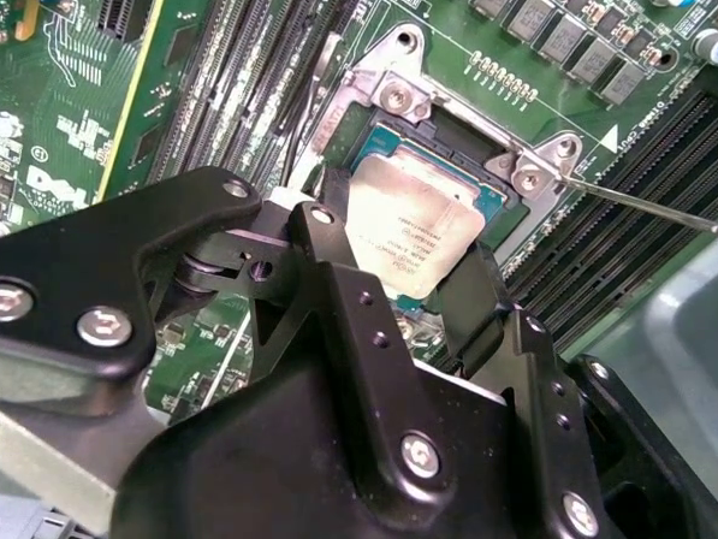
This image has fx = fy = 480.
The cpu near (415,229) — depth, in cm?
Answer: 15.1 cm
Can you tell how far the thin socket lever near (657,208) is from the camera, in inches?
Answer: 4.2 in
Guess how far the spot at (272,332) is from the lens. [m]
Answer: 0.110 m
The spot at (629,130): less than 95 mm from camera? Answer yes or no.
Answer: No
